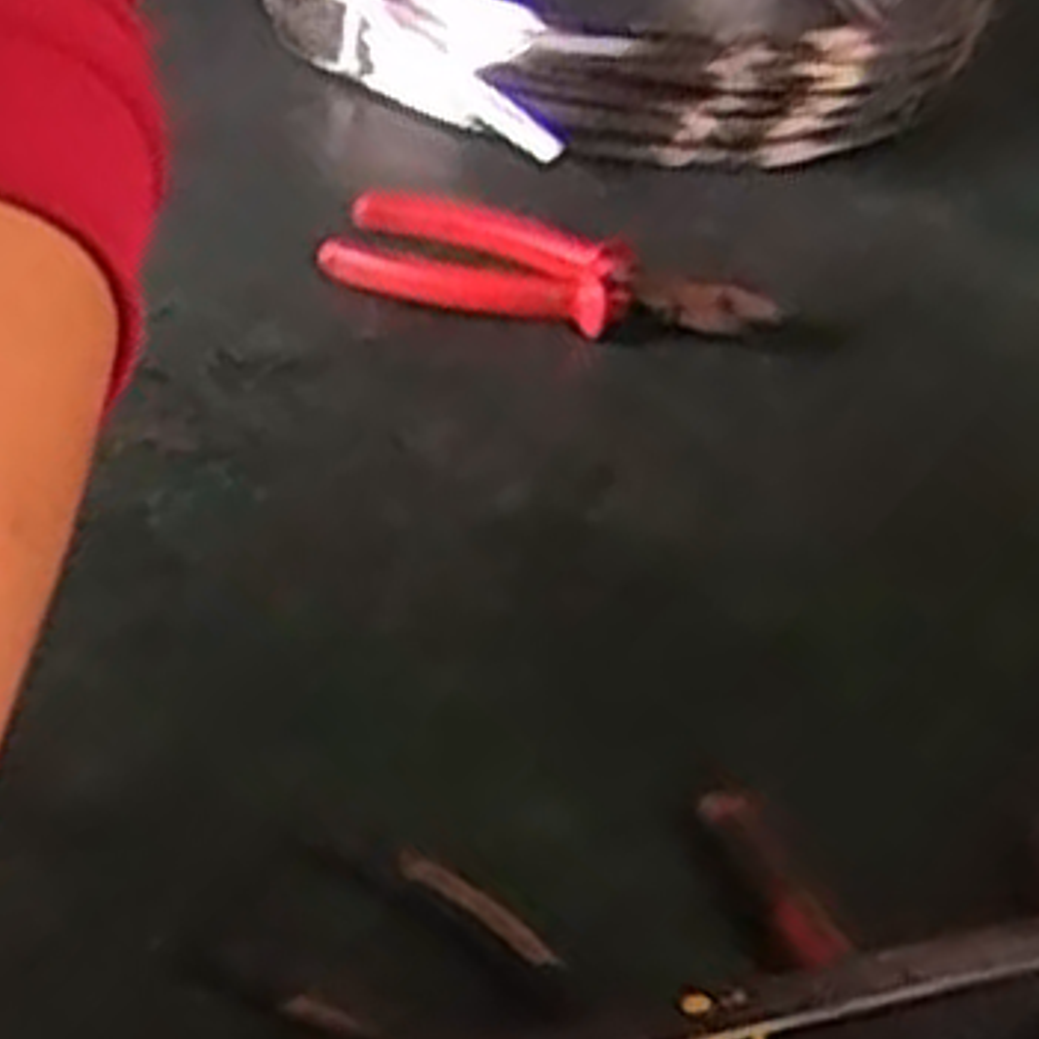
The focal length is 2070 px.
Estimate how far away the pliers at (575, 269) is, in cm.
88.8
